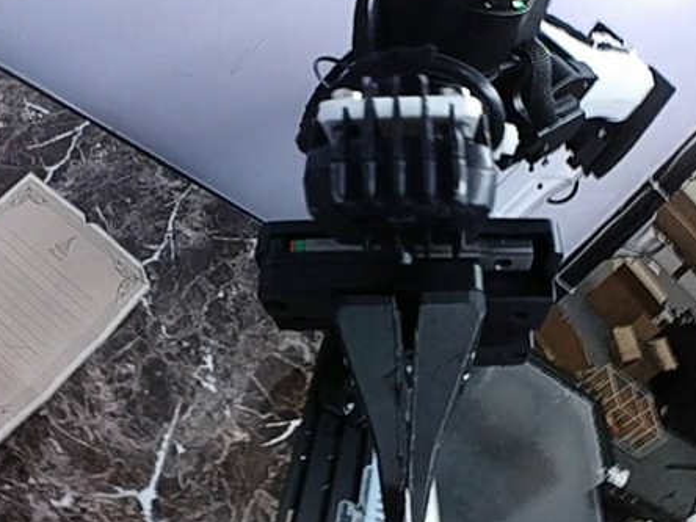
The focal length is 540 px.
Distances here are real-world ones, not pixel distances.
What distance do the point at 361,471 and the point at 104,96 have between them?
0.620 m

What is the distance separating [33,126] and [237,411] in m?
0.445

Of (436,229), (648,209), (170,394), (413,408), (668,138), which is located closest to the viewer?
(413,408)

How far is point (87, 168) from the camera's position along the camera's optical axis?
0.598 meters

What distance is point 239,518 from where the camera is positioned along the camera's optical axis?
1.360ft

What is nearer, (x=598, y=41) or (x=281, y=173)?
(x=598, y=41)

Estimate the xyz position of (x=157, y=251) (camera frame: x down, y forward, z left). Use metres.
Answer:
(-0.012, 0.576, 0.212)

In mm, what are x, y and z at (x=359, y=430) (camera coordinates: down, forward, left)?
(182, 560, -13)

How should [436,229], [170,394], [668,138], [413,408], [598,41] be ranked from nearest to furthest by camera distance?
[413,408] → [436,229] → [598,41] → [170,394] → [668,138]

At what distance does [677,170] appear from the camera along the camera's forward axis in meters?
0.636

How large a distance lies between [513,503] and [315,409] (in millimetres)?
291

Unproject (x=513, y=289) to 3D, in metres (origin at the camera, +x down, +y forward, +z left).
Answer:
(0.010, 0.192, -0.061)

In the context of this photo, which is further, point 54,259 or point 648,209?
point 648,209

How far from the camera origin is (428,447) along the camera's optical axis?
5.89 inches

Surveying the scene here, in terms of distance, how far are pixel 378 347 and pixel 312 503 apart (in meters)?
0.366

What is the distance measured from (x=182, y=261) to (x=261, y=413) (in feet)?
0.649

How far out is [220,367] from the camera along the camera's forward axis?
518 mm

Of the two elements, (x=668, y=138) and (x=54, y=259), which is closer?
(x=54, y=259)

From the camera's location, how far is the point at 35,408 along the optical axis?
0.371 m

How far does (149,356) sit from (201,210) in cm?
24.4

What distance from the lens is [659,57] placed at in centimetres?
57.0

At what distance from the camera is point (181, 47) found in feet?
2.177

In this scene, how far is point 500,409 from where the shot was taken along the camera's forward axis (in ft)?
2.400
